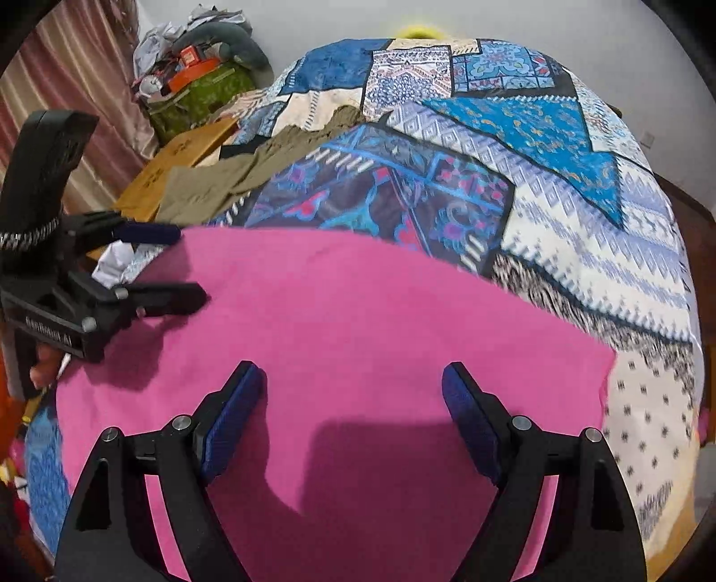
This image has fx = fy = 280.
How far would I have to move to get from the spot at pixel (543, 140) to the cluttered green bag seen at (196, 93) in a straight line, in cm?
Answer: 153.3 cm
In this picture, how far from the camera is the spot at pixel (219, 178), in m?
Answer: 0.381 m
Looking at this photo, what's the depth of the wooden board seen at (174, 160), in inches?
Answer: 23.0 in
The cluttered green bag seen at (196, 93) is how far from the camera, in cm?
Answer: 97.0 cm
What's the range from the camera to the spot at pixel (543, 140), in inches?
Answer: 7.9 in
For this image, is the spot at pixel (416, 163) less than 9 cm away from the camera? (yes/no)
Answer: No
